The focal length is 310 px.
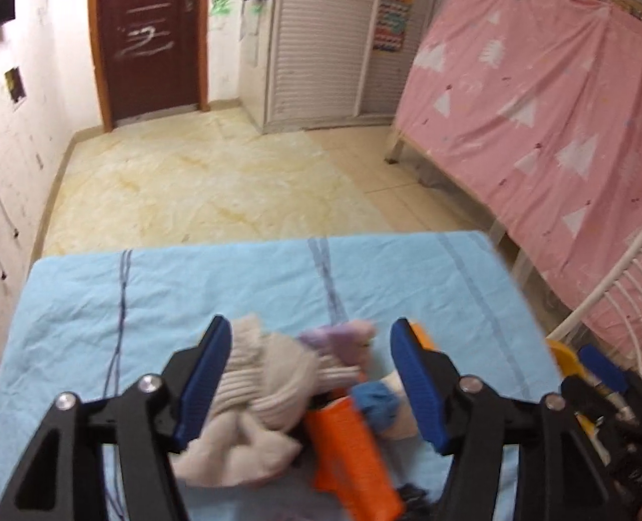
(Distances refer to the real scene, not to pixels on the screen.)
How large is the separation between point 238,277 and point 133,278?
10.8cm

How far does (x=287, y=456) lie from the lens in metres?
0.138

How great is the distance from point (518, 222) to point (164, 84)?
8.304ft

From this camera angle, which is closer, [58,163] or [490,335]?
[490,335]

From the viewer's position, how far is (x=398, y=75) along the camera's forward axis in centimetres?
213.1

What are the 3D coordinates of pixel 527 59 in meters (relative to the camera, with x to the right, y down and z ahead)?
(0.987, -0.930, 0.968)

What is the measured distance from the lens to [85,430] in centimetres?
5.3

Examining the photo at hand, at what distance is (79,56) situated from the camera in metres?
1.304

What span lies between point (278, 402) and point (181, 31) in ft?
8.171

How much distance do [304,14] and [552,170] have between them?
1.630m

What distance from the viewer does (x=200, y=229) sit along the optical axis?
1.337m

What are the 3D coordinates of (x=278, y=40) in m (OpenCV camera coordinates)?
(-0.248, -1.341, 1.525)

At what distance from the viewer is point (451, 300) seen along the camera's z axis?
1.009 ft

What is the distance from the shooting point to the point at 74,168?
59.86 inches

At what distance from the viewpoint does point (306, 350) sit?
0.573ft

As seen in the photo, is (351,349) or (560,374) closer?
(351,349)

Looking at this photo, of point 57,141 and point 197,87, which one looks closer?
point 57,141

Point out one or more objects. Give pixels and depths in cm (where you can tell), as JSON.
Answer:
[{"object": "pink curtain", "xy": [556, 110], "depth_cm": 95.0}, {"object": "white chair", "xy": [631, 305]}, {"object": "bin", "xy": [561, 350], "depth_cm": 40.9}, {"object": "beige knitted cloth", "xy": [256, 395], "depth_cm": 15.3}, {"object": "blue scrap", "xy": [373, 400], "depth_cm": 16.8}, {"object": "blue-clothed table", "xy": [256, 280], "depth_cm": 28.7}]
